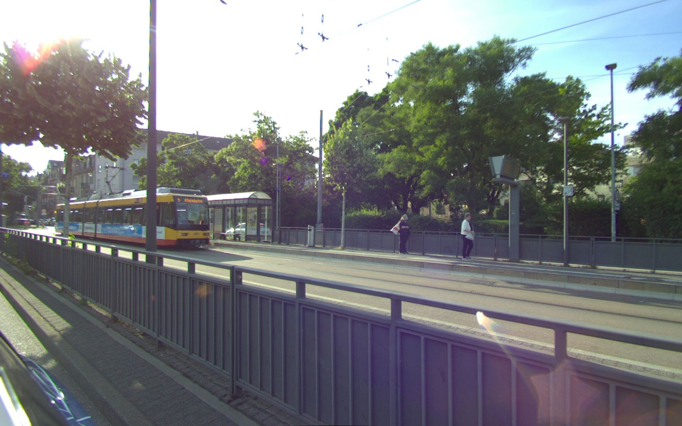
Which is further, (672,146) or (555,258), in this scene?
(672,146)

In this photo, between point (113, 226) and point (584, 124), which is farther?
point (584, 124)

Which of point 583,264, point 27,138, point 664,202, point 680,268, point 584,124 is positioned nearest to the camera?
point 27,138

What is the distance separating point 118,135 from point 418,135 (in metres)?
15.7

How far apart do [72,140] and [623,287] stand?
523 inches

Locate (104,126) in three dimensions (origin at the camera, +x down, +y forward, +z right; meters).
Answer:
(-2.03, 8.64, -5.64)

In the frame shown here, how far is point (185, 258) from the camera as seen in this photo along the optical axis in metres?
15.2

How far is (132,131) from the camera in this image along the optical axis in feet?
29.7

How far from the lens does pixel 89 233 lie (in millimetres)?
27100

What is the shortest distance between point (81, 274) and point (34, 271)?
3983mm

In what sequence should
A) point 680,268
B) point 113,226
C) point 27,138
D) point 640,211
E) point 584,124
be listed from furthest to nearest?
1. point 584,124
2. point 113,226
3. point 640,211
4. point 680,268
5. point 27,138

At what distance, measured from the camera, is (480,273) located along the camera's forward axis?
402 inches

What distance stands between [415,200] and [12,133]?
44185 mm

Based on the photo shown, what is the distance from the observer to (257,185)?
35.4 meters

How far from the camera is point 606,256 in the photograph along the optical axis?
1057 centimetres

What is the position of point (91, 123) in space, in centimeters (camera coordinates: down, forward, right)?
(-196, 810, -559)

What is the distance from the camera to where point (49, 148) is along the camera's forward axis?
944 cm

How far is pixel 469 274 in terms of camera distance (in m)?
10.4

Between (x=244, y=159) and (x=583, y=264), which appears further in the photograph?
(x=244, y=159)

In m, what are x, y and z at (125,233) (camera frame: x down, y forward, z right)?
(1.30, 21.81, -12.92)

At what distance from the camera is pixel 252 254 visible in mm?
17148

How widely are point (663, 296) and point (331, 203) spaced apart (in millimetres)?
28768

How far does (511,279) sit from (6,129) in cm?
1276
